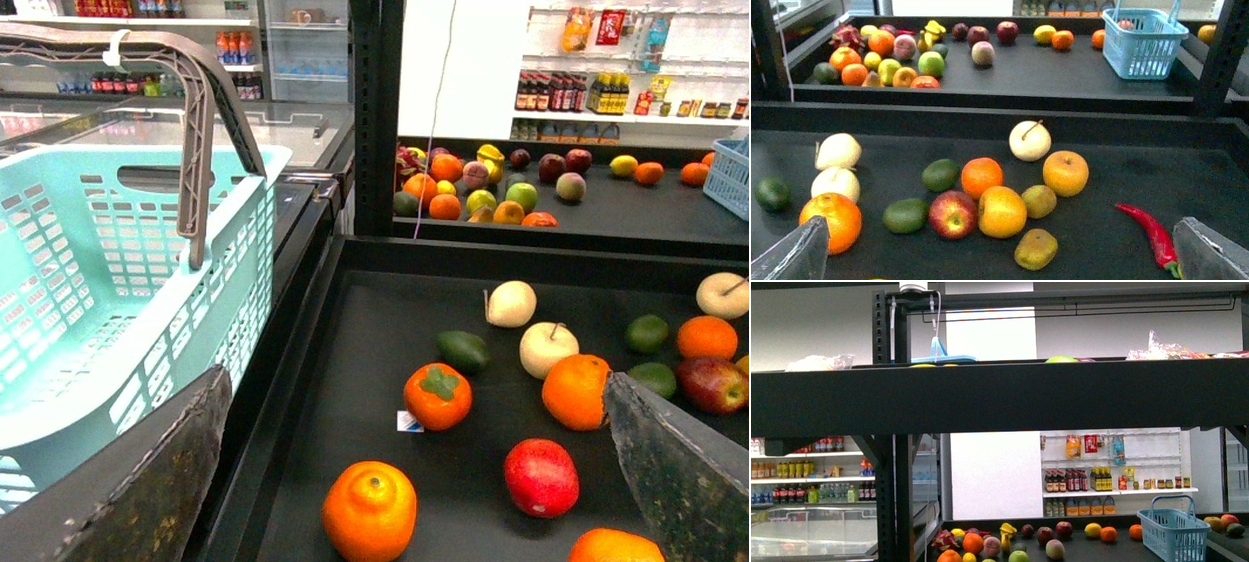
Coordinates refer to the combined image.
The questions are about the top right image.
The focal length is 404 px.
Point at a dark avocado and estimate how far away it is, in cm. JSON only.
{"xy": [906, 214], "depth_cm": 68.4}
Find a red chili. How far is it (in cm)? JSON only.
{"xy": [1152, 234], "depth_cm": 66.2}
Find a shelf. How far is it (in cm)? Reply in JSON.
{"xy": [1098, 274], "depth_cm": 61.6}
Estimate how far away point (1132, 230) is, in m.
0.697
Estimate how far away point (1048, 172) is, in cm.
77.3
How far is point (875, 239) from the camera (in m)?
0.692
